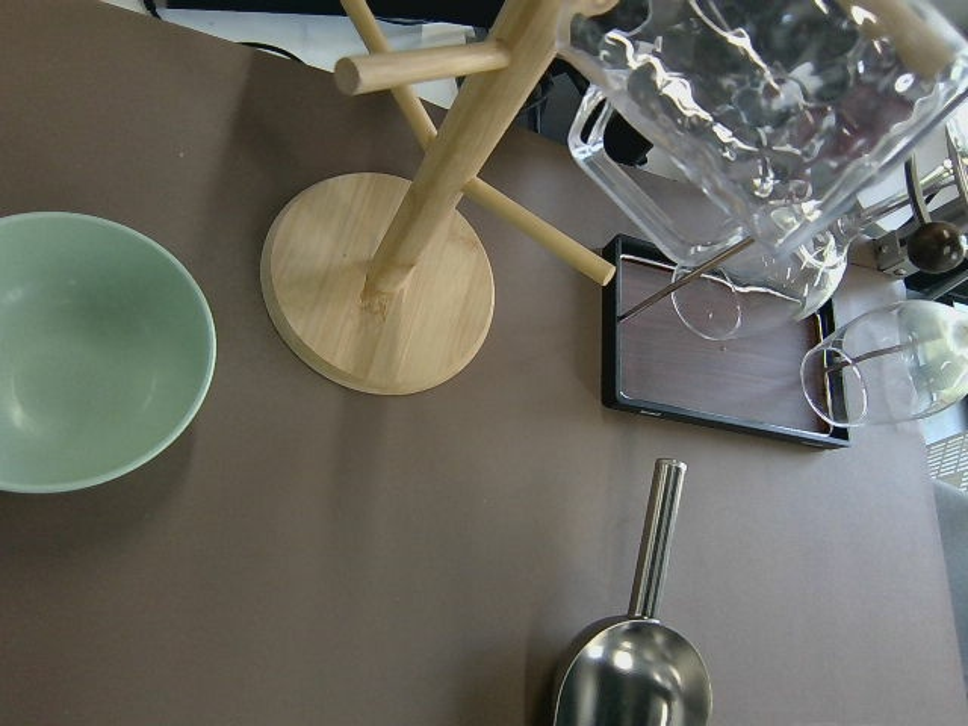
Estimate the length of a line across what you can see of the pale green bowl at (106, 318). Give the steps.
Physical size ≈ 12.7 cm
Edges: (108, 221), (108, 480)
Size in pixels = 480 − 221 = 259 px
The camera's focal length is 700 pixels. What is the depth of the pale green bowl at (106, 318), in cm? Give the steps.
Distance from the camera = focal length × physical size ÷ size in pixels = 700 × 12.7 ÷ 259 = 34.3 cm
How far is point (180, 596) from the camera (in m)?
0.353
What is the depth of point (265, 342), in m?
0.410
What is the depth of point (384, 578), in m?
0.394
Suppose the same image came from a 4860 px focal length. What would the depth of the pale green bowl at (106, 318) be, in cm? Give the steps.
Distance from the camera = focal length × physical size ÷ size in pixels = 4860 × 12.7 ÷ 259 = 238.3 cm
